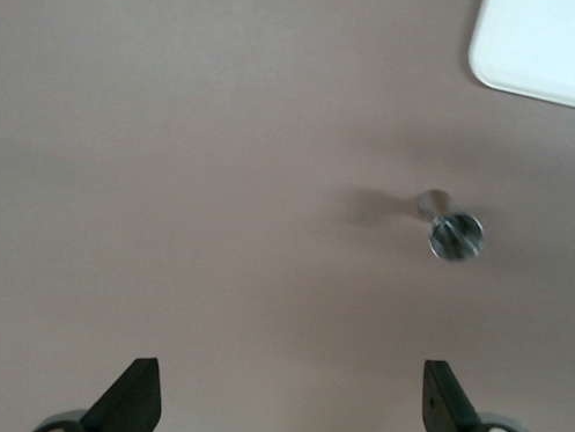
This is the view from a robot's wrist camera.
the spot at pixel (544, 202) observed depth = 48.7 cm
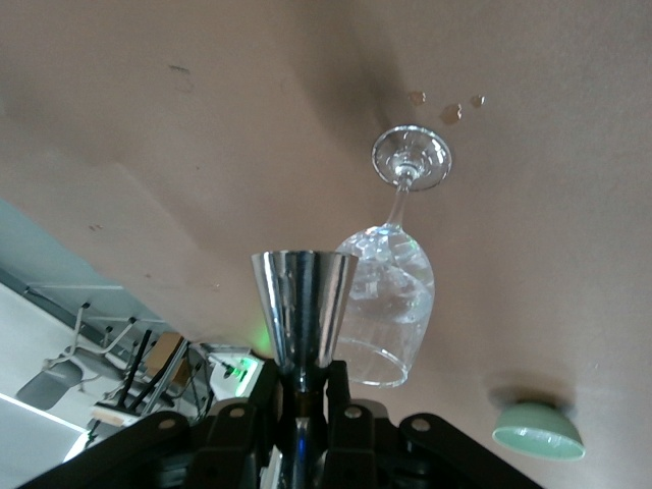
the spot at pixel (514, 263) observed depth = 41.2 cm
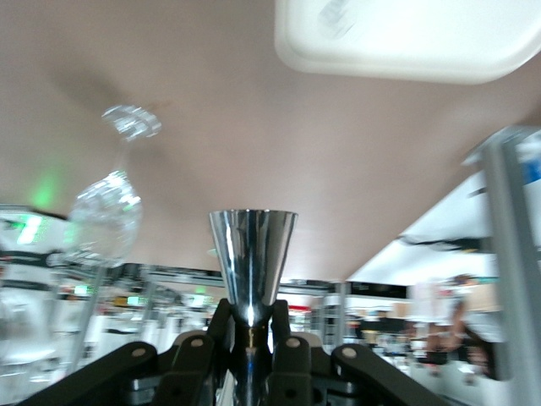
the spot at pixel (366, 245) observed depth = 93.9 cm
